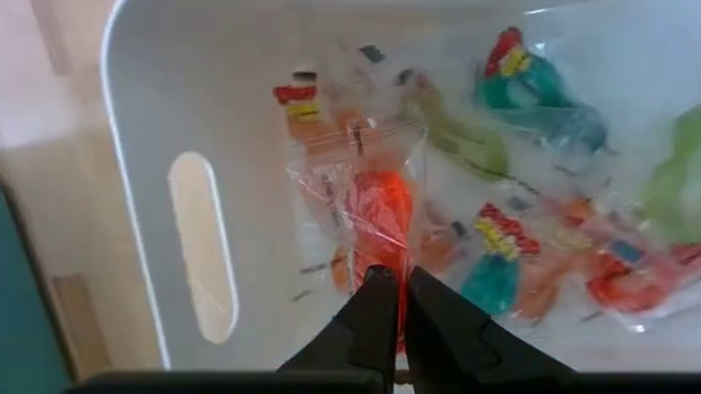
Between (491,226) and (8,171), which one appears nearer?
(491,226)

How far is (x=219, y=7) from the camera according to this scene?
117 millimetres

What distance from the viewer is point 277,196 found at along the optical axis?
0.533ft

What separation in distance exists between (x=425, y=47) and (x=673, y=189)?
9.6 cm

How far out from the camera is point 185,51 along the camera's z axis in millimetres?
112

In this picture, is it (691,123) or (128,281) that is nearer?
(691,123)

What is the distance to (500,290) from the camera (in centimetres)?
14.8

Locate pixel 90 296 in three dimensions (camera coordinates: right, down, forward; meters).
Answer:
(-0.139, 0.053, 0.224)

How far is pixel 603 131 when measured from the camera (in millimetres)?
139

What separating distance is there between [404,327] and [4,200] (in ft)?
0.769

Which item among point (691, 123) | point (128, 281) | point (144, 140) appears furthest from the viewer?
point (128, 281)

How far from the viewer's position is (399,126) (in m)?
0.154

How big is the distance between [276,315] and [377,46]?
0.347 ft

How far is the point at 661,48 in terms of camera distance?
134 millimetres

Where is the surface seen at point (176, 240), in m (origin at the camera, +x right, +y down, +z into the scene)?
(-0.047, 0.012, 0.115)

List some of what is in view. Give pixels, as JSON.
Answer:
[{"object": "clear wrapper", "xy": [377, 206]}]

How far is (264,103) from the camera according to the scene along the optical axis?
0.152 metres

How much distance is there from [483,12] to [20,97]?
22.2 centimetres
